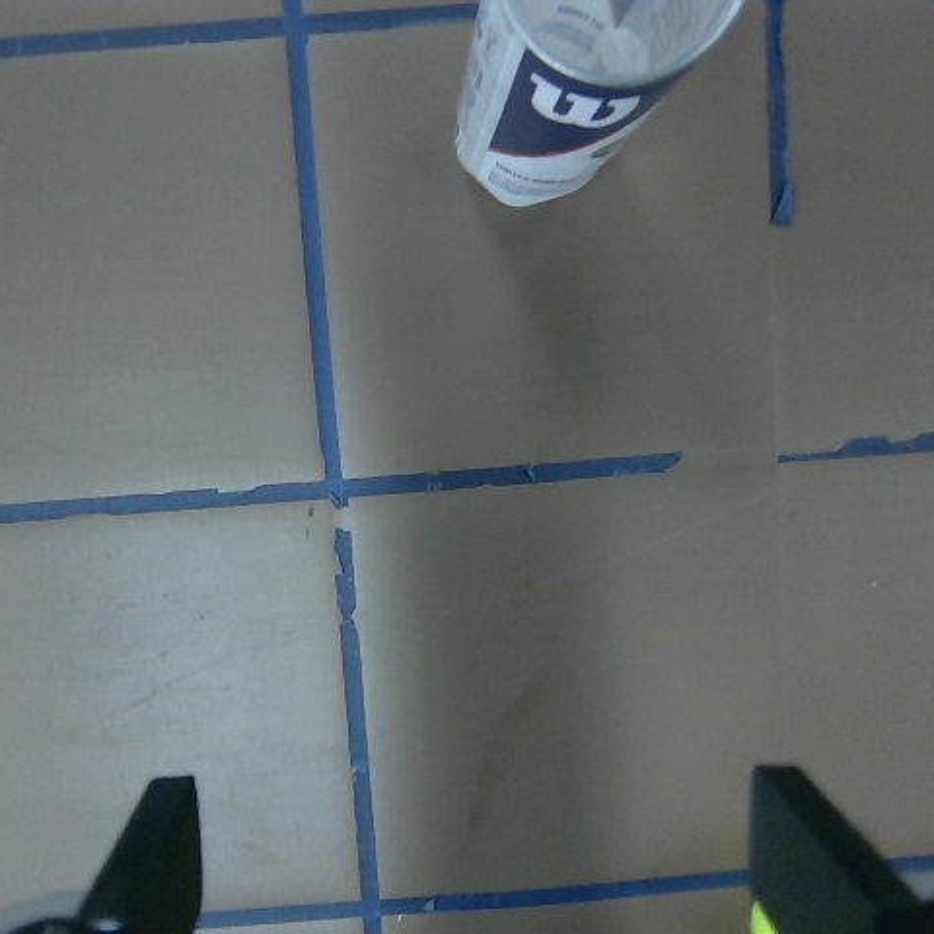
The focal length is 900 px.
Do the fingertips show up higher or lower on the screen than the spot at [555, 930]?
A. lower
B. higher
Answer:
B
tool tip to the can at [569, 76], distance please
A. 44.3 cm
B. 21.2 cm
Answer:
B
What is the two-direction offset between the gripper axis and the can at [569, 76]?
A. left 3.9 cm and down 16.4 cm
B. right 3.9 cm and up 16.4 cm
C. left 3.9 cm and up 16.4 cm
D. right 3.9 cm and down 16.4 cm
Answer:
B
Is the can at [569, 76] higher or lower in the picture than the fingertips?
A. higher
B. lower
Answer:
A
